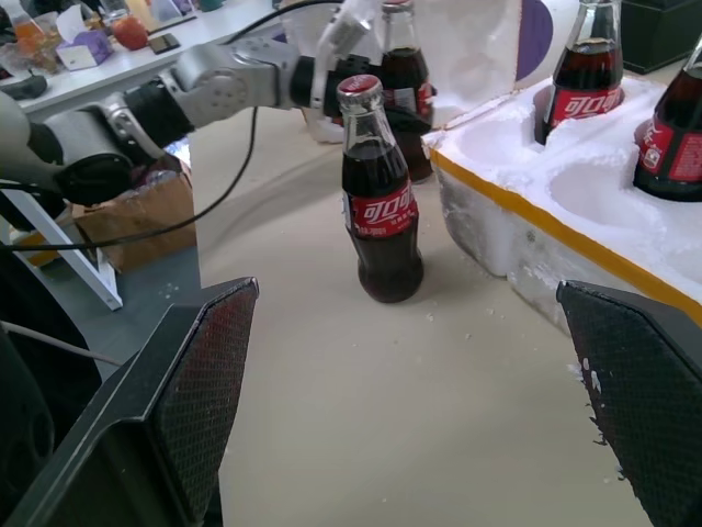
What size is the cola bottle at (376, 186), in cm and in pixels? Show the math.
Real span ≈ 17.4 cm
Edges: (358, 76), (396, 300)
Apparent span = √((396 − 358)² + (300 − 76)²) = 227 px
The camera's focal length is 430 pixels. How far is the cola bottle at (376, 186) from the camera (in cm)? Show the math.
Distance from the camera = focal length × real span / apparent span = 430 × 17.4 / 227 = 33.0 cm
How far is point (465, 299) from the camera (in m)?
0.353
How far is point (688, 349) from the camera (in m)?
0.064
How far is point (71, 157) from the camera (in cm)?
36.7
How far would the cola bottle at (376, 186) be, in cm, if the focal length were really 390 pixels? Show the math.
Distance from the camera = focal length × real span / apparent span = 390 × 17.4 / 227 = 29.9 cm
